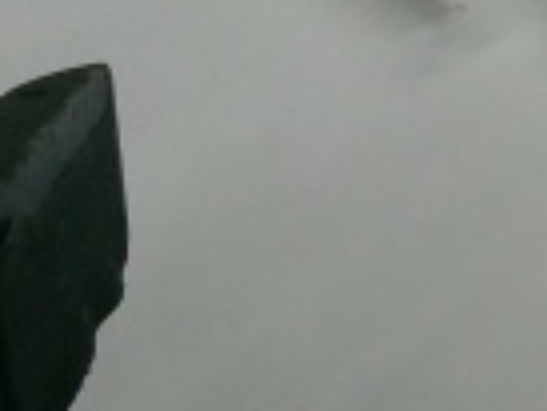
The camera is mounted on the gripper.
**Please compare the spot at (369, 281) and the spot at (113, 9) and say which is nearer to the camera.**
The spot at (369, 281)

**Estimate the camera's range to the spot at (485, 341).**
About 0.205 metres

**Give me the depth of the spot at (257, 17).**
About 0.260 metres

**Now find how far the spot at (113, 9) is from the spot at (449, 145).**
About 0.105 metres

**What's the distance to the spot at (533, 97) from the camera position?**
About 0.253 metres

**Depth of the spot at (57, 369) from the viewer?**
About 0.087 metres

**If you measured straight from the spot at (533, 97) to the spot at (485, 341) with a ruler, what would you get?**
About 0.085 metres

**How far away does the spot at (449, 145) sit from the point where this was shot?**
About 0.238 metres

